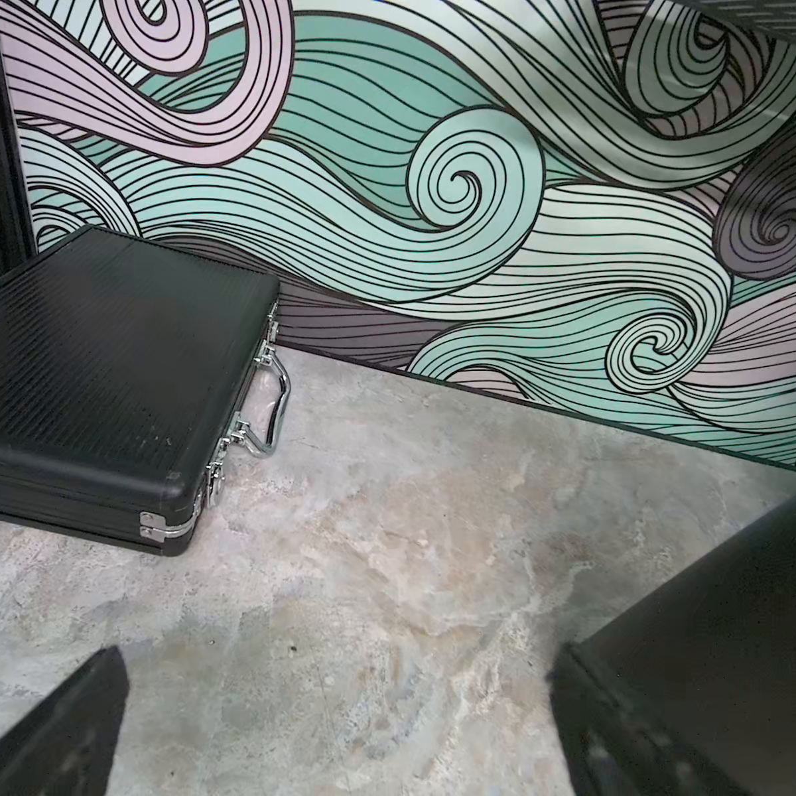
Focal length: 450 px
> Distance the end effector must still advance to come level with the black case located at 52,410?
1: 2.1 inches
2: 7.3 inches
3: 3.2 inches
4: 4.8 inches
2: 7.3 inches
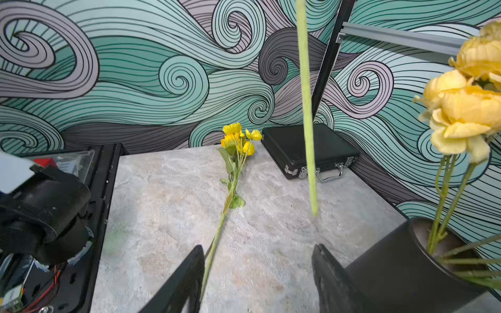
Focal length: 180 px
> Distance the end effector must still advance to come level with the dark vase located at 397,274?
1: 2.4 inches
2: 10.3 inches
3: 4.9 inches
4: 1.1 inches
1: 2.4 inches
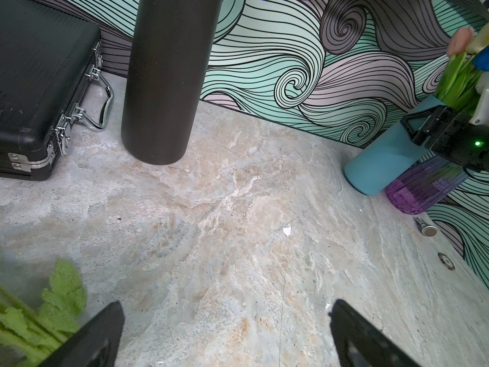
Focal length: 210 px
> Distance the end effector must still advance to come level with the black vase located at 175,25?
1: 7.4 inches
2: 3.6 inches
1: 7.4 inches
